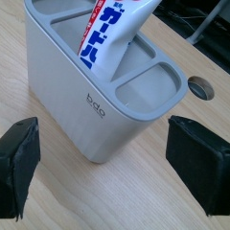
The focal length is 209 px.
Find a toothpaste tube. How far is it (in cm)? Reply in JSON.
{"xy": [114, 32], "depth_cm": 16.2}
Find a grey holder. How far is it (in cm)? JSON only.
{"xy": [76, 90], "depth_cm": 17.1}
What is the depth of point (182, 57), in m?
0.372
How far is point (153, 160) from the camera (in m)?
0.255
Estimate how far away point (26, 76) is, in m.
0.272
